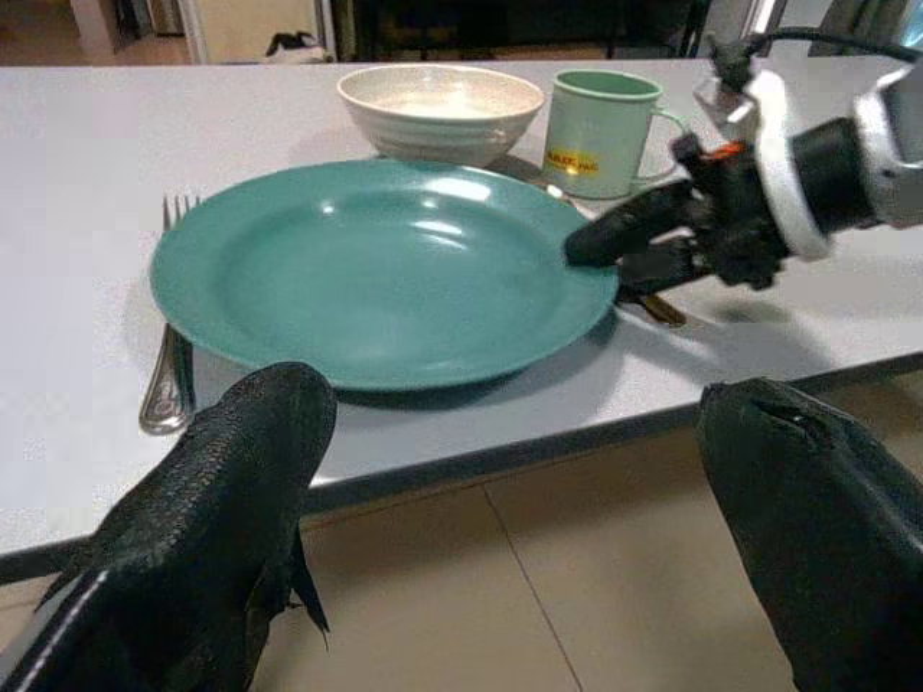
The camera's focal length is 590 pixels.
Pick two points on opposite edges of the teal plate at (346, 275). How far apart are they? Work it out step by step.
Actual size ~ 22.3 cm
Edge pixels: (152, 275), (615, 275)
Size in pixels = 615 - 152 = 463 px
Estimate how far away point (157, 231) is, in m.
0.368
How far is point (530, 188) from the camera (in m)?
0.367
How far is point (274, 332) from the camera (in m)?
0.280
